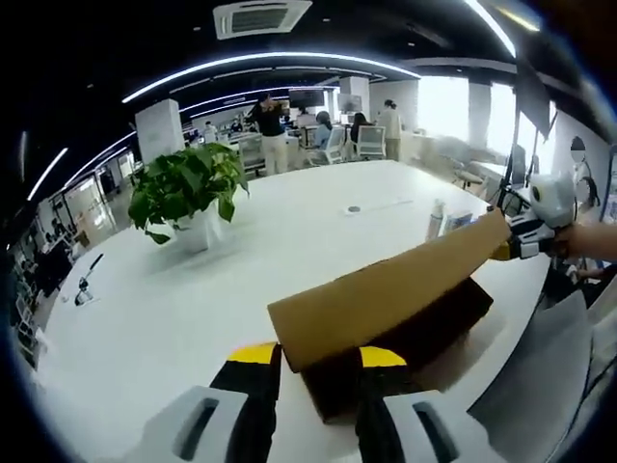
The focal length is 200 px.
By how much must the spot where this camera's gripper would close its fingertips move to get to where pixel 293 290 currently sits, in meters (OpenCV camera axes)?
(-0.045, 0.026, 0.268)

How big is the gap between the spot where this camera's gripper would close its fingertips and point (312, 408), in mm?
186

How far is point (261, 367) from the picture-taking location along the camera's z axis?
0.078m

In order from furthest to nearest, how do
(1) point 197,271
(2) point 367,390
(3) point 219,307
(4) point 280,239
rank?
(4) point 280,239 → (1) point 197,271 → (3) point 219,307 → (2) point 367,390

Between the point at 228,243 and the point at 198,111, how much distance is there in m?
6.391

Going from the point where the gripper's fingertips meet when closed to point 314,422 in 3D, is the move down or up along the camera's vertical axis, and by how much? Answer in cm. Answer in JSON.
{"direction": "down", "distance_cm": 17.4}

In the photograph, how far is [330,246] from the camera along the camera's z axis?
50.0 centimetres

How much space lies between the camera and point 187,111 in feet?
13.064

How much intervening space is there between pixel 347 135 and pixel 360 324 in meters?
3.586

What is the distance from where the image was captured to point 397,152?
3133mm

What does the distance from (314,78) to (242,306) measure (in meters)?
6.766

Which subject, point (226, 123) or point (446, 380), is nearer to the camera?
point (446, 380)

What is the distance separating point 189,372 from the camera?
0.808ft

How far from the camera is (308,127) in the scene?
108.58 inches

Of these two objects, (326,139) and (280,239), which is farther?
(326,139)

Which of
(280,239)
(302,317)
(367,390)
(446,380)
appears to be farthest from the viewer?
(280,239)

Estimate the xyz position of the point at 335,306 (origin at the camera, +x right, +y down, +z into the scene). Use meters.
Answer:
(0.009, 0.029, 0.105)

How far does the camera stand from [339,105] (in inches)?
115.04

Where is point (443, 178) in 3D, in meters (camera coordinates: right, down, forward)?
(2.438, -1.408, 3.200)

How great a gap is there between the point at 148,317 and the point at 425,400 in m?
0.521

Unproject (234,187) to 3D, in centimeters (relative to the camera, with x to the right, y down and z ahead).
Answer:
(-23.7, -18.3, 52.6)

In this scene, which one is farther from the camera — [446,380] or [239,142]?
[239,142]

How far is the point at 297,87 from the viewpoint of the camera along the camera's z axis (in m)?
4.575

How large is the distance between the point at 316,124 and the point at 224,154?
2927mm

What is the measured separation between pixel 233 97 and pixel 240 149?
364.2 cm

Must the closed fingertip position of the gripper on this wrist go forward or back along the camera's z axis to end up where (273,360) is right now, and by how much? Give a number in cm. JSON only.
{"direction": "back", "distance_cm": 3.8}

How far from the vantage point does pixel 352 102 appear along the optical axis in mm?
2958
